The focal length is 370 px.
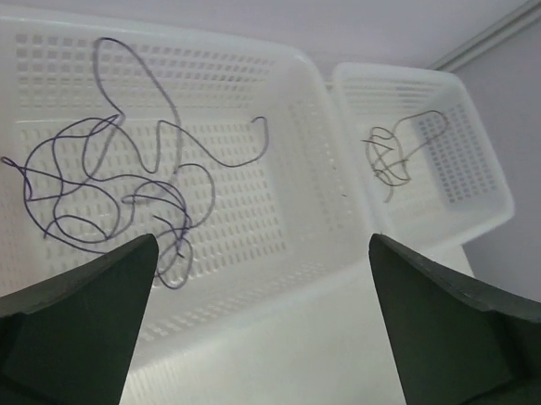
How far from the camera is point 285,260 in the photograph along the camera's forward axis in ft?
1.446

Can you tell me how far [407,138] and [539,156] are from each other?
218mm

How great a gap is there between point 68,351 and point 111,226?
27.6 centimetres

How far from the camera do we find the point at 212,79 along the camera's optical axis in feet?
1.306

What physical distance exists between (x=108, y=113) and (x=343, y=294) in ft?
1.187

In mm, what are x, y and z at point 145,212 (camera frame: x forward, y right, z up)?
(362, -128, -11)

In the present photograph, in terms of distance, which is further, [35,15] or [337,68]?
[337,68]

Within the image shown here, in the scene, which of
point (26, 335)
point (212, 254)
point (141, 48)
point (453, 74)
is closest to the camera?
point (26, 335)

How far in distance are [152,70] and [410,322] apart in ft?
1.084

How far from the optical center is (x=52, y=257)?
0.306 meters

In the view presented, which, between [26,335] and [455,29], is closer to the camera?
[26,335]

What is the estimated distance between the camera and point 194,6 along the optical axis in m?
0.323

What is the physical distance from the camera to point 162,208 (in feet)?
1.226

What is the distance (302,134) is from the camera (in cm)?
44.1

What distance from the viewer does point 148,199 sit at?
367 mm

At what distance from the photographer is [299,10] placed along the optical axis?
0.383 meters

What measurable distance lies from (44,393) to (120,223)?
287mm

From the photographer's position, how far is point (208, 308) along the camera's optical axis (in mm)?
314

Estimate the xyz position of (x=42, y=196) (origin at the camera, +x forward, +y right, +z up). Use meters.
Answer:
(0.313, -0.202, 0.005)

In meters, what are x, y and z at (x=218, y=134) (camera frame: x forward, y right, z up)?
(0.442, -0.066, 0.082)

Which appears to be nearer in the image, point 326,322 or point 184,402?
point 184,402

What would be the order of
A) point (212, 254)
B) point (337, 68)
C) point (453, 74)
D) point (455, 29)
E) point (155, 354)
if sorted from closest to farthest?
point (155, 354), point (212, 254), point (337, 68), point (455, 29), point (453, 74)

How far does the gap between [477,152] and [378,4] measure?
35.9 cm
